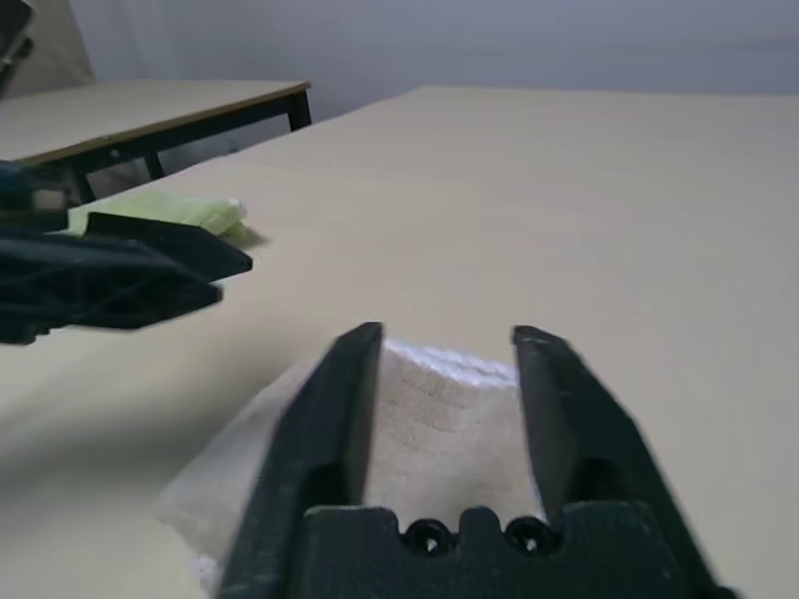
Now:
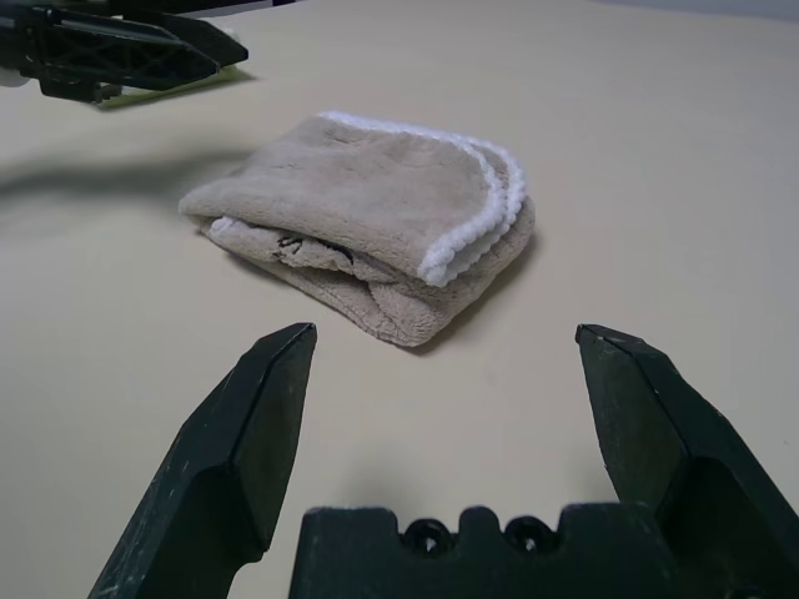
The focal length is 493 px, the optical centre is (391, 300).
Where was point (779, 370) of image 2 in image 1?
out of view
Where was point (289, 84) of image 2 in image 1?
[301, 247]
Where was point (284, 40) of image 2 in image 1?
[295, 178]
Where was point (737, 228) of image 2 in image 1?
out of view
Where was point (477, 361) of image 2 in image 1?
out of view
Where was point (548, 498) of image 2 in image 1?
out of view
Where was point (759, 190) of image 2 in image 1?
out of view
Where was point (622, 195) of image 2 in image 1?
[731, 431]
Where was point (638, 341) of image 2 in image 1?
on the gripper
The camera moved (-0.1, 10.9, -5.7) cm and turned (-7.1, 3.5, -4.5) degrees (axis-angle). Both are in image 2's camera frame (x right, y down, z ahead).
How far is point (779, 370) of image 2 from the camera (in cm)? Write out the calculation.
Match in image 1: out of view, so can't triangulate
Depth ~ 18.8 cm
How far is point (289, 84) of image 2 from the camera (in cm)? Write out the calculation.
Match in image 1: (301, 247)
Lens distortion: small
Without the rotation = (301, 247) rotated by (7.1, -3.5, 4.5) degrees = (274, 175)
Disparity in y = 175 - 84 = 91 px
Pixels from centre = 175 - 300 = -125 px
Depth = (focal length * move down - pixels from centre * move ahead) / disparity = (493 * 10.9 - (-125) * (-5.7)) / 91 = (5373.7 - 712.5) / 91 = 4661.2 / 91 = 51.2 cm
